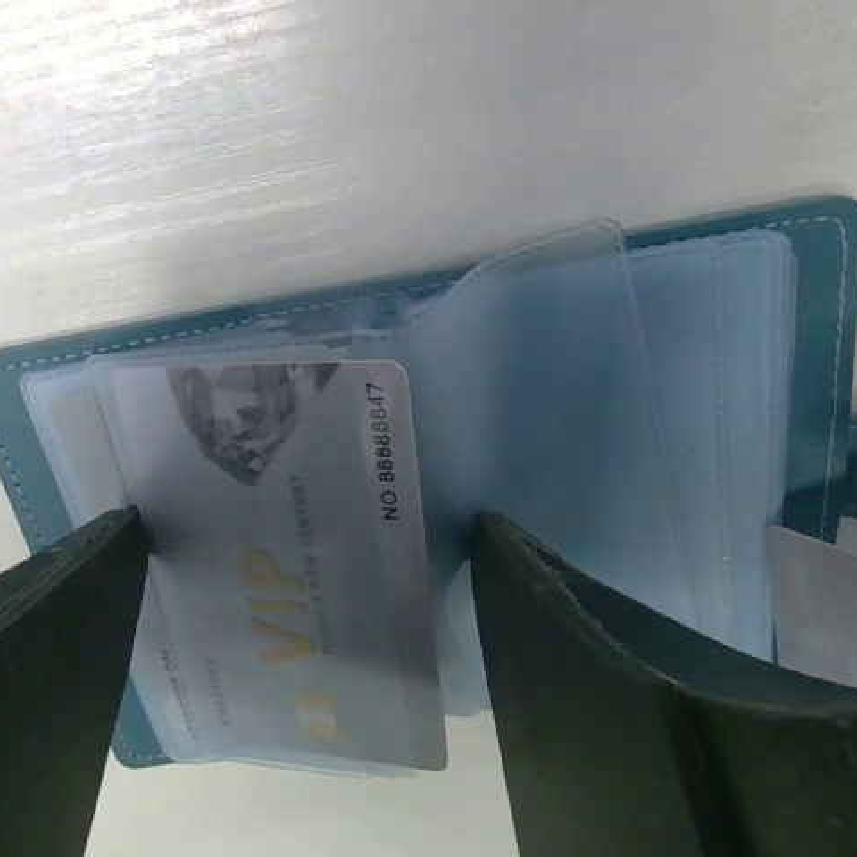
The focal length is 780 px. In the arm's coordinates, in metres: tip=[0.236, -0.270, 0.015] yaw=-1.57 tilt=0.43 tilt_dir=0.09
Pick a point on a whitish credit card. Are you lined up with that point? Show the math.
Whitish credit card: at (268, 459)
Going straight down, the gripper lands at: (309, 523)
Gap right in the image ≈ -0.006 m
Gap up in the image ≈ 0.021 m
Image right, in the arm's axes = (cos(yaw), sin(yaw)) = (cos(-1.57), sin(-1.57)) = (0.001, -1.000)
Image up, in the arm's axes = (-sin(yaw), cos(yaw)) = (1.000, 0.001)
Move = gap right · image right + gap up · image up = -0.006 · (0.001, -1.000) + 0.021 · (1.000, 0.001) = (0.021, 0.006) m
Target = tip + move = (0.236, -0.270) + (0.021, 0.006) = (0.257, -0.264) m
Distance to move = √(0.021² + 0.006²) = 0.022 m
Lined up (within 0.02 m)? 0.022 ≥ 0.02, so no
